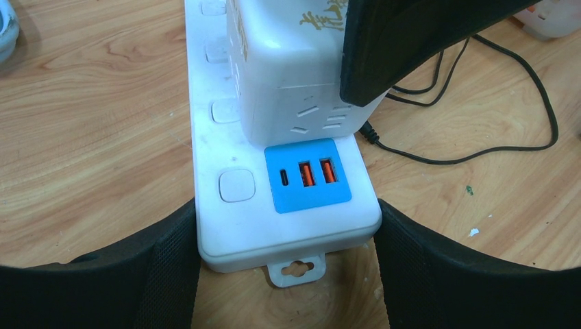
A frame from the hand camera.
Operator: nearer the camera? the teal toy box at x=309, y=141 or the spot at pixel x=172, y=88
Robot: Not found.
